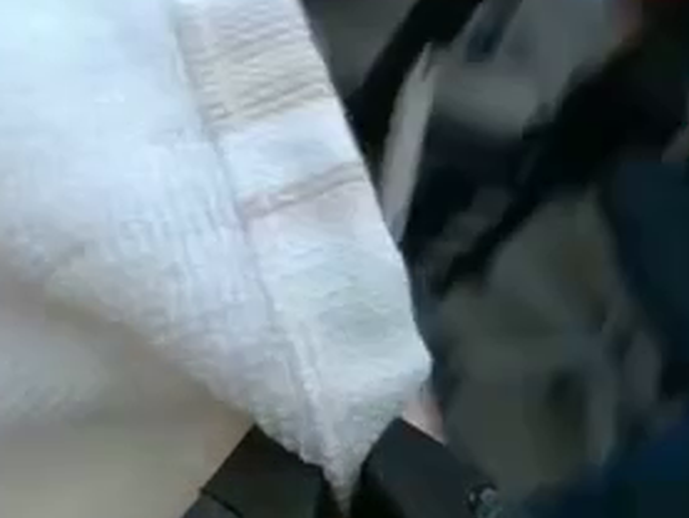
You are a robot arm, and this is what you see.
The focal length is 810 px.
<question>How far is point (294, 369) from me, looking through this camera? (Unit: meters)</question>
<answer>0.089</answer>
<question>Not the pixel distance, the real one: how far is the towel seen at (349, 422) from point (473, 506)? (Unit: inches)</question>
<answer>0.8</answer>
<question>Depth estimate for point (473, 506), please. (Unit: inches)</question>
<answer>2.8</answer>
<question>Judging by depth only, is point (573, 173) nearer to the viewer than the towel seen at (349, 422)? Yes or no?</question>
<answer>No.</answer>
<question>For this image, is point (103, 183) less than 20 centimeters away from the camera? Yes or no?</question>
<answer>Yes.</answer>
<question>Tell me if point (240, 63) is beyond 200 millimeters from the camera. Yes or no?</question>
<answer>No.</answer>
